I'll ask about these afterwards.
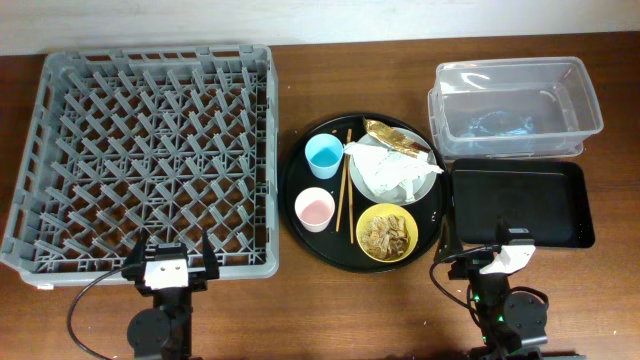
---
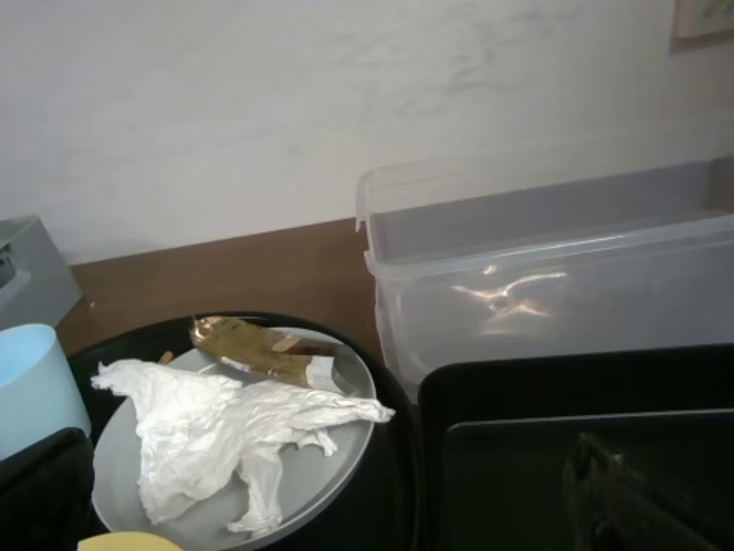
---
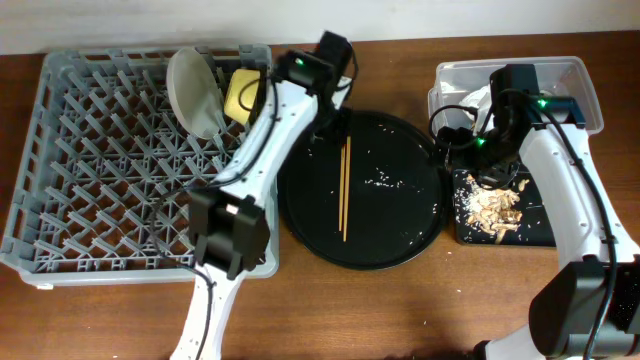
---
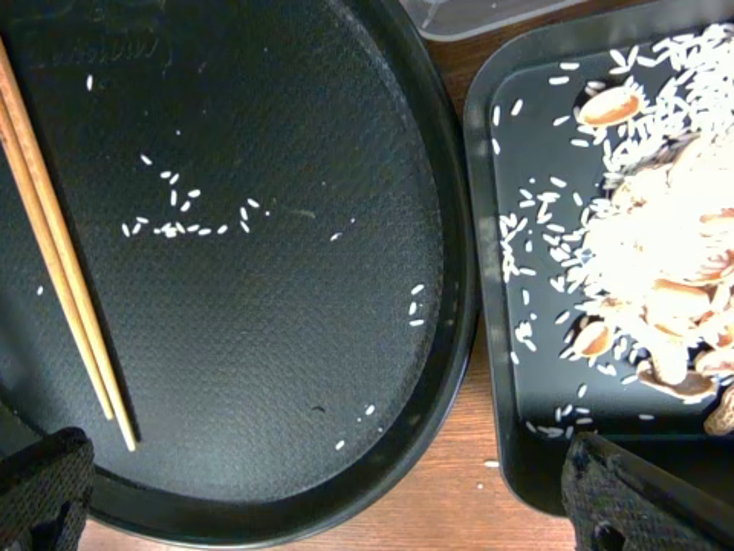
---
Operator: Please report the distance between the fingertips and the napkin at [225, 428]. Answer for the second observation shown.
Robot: My estimate: 254 millimeters.
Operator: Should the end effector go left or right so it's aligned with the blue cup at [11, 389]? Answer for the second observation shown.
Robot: Left, no doubt.
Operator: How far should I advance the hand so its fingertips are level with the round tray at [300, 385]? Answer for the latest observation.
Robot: About 143 millimeters, forward only.
